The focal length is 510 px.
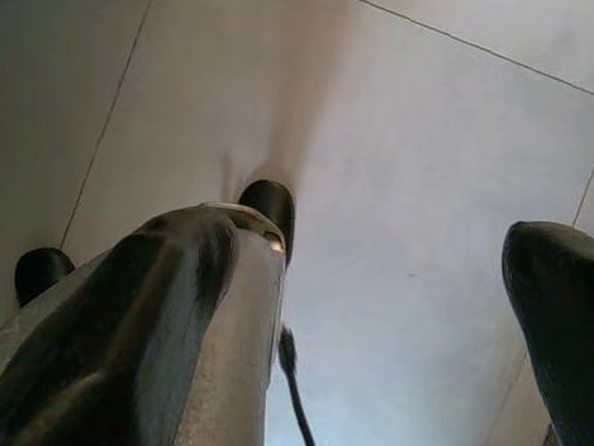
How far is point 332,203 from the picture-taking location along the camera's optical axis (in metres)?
0.619

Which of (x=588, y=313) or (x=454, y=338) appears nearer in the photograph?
(x=588, y=313)

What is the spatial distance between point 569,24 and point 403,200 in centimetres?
29.6

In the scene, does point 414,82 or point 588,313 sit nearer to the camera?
point 588,313

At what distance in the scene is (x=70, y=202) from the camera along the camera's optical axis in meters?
0.613

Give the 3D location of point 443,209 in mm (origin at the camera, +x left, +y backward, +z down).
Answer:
(-180, -617, -16)

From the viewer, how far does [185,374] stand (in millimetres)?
83

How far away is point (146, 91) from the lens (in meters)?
0.604

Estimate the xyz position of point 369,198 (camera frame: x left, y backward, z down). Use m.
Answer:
(-0.088, -0.618, -0.030)

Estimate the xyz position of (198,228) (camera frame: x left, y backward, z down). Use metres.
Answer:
(0.017, -0.088, 0.001)

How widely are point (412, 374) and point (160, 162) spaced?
404 millimetres

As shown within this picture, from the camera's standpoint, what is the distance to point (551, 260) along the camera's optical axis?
0.262 ft

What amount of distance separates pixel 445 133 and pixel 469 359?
28.4 cm

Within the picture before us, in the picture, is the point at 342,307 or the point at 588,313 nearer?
the point at 588,313

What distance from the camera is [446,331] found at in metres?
0.640

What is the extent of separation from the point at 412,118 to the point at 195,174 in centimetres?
26.7

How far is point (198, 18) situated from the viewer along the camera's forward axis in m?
0.590

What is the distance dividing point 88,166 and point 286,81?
0.251 m

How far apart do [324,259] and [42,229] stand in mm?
336

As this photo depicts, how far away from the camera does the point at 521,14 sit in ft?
1.925

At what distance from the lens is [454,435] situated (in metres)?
0.661
